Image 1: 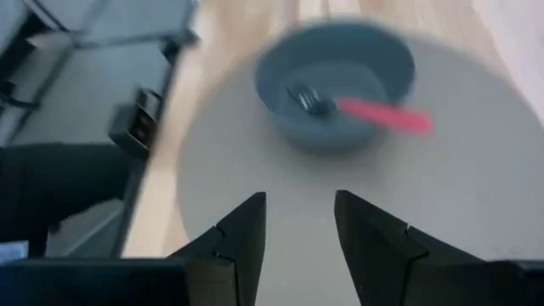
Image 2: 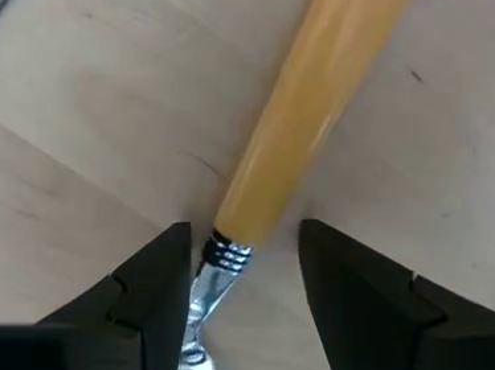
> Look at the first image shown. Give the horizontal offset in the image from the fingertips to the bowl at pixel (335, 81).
It's 6.8 centimetres to the right.
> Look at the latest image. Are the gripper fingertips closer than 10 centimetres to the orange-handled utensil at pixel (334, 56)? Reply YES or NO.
YES
